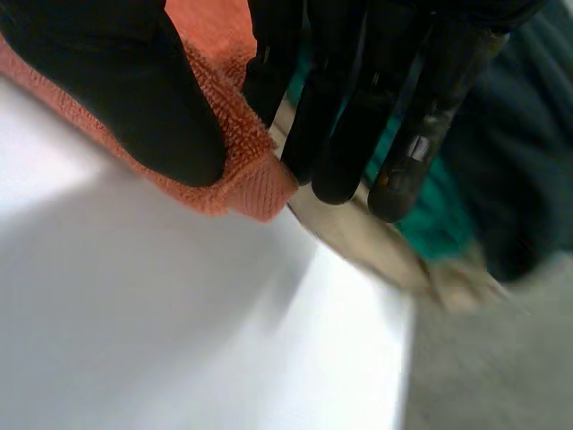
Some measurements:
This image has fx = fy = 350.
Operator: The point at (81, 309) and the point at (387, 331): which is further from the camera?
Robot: The point at (387, 331).
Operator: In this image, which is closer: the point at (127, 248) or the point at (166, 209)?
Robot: The point at (127, 248).
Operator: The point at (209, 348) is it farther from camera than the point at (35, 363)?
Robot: Yes.
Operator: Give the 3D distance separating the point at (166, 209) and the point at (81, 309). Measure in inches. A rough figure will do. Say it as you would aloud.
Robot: Two inches.
